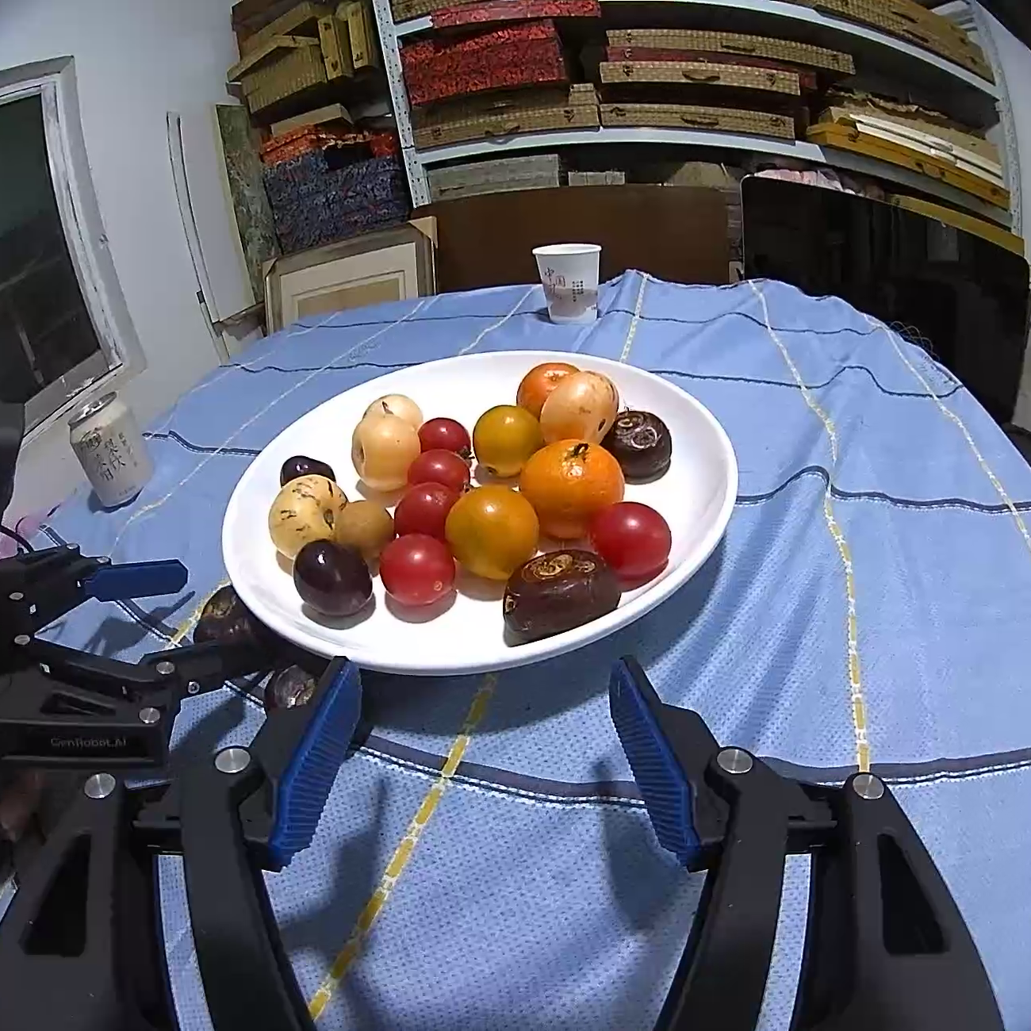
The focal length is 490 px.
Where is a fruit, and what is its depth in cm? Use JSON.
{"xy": [490, 527], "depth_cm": 18.9}
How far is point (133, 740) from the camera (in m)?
0.11
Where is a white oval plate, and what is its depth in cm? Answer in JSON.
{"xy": [459, 635], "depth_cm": 18.6}
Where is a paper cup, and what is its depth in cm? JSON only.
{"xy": [569, 266], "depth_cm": 44.3}
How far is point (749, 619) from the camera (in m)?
0.17
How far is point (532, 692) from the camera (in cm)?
17.1
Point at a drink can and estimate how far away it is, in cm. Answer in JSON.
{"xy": [107, 442], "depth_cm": 31.2}
